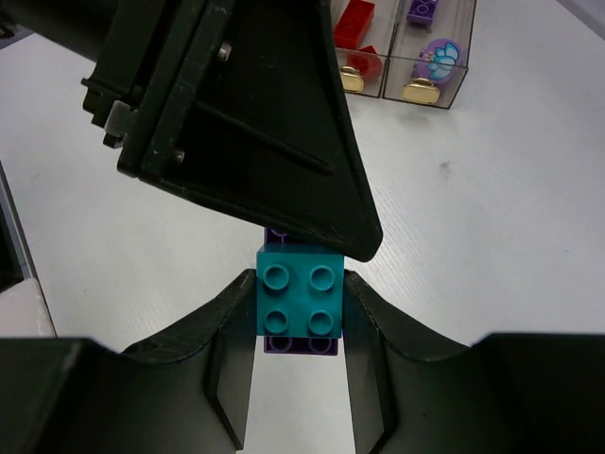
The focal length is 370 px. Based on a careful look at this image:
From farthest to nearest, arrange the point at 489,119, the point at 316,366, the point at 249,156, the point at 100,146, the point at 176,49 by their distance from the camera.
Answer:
1. the point at 100,146
2. the point at 489,119
3. the point at 316,366
4. the point at 249,156
5. the point at 176,49

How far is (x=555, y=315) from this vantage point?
34.0 cm

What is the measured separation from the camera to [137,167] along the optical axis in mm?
95

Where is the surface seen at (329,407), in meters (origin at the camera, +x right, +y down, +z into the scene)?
(0.027, 0.163, 0.332)

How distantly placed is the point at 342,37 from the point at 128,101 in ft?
1.296

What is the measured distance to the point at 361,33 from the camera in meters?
0.442

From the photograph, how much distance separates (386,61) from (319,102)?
12.11 inches

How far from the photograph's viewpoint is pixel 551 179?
0.383 meters

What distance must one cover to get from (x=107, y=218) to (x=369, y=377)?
0.408 meters

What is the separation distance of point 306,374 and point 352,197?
0.262m

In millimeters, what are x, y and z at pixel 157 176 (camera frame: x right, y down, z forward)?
(-37, -13, 96)

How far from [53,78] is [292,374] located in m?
0.488

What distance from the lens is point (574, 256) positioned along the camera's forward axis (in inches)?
14.00

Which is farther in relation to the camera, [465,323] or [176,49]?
[465,323]

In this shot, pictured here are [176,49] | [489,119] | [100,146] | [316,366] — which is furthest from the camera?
[100,146]

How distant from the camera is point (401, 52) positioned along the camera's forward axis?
45.2 centimetres

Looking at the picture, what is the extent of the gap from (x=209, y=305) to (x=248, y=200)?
33 millimetres

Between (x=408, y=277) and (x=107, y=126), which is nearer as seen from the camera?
(x=107, y=126)

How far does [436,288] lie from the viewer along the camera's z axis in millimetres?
357

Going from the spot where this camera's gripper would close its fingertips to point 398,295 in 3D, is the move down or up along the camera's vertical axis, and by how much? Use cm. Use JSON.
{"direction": "down", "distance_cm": 4.7}

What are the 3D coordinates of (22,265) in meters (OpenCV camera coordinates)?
(-0.305, 0.044, 0.405)

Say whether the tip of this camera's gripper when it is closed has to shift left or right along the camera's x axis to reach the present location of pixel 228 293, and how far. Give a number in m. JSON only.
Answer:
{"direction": "left", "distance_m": 0.022}

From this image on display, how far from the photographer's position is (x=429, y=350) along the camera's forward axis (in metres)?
0.069

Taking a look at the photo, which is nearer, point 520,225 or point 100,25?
point 100,25

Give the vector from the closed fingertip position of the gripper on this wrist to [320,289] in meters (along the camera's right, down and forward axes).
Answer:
(0.007, 0.002, -0.020)

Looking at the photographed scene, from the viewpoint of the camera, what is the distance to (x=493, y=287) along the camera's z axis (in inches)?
13.89

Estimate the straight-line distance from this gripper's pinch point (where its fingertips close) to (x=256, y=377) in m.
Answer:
0.234
